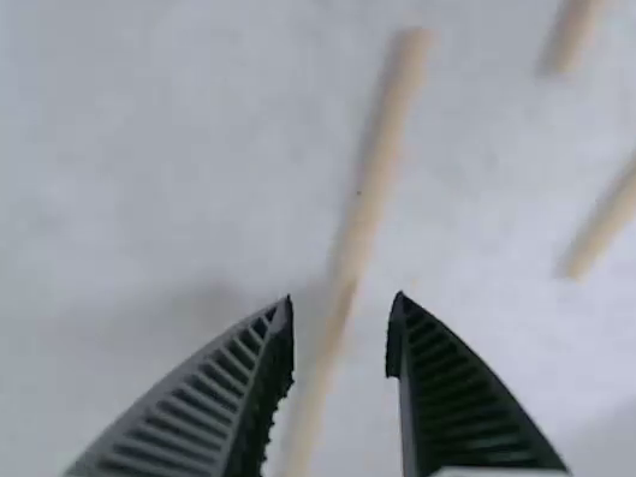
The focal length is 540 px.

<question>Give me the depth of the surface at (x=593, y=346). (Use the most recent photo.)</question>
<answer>8.6 inches</answer>
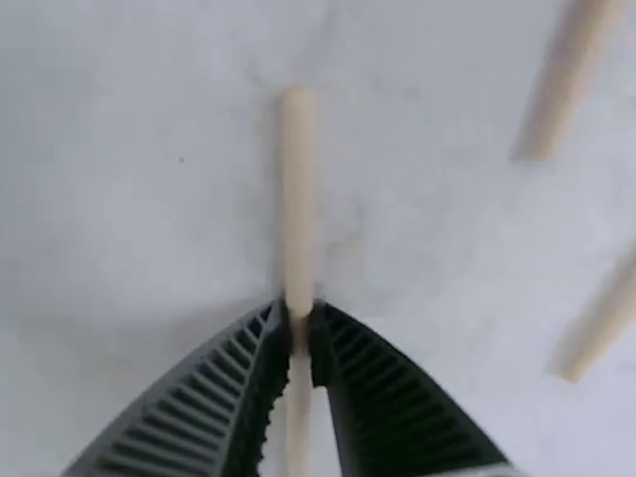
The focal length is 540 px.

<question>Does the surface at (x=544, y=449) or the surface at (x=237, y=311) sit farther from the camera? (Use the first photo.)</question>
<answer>the surface at (x=237, y=311)</answer>
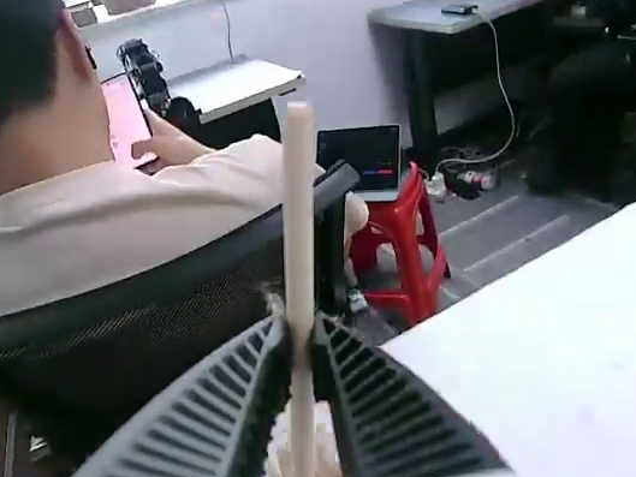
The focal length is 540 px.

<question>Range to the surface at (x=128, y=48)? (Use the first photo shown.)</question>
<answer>5.5 inches</answer>
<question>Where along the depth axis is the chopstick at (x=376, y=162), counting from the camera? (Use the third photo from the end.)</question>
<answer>6.6 inches</answer>
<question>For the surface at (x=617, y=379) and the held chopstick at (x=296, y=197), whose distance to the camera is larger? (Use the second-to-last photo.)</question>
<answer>the surface at (x=617, y=379)</answer>
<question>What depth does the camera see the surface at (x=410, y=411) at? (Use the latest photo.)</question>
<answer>3.8 inches</answer>
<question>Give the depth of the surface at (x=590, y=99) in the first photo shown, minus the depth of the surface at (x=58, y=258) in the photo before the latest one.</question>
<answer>1.2 inches</answer>
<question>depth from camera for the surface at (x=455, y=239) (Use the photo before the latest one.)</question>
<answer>5.7 inches</answer>
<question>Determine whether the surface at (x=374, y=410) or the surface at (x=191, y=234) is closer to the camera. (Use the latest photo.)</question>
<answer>the surface at (x=374, y=410)</answer>
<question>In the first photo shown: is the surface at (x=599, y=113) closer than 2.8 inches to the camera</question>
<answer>no</answer>
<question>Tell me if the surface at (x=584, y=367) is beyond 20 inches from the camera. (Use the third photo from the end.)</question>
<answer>no</answer>
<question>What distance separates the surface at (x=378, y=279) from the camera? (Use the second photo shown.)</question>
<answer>5.8 inches</answer>
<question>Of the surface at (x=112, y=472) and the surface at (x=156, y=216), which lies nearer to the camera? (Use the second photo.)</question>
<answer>the surface at (x=112, y=472)</answer>
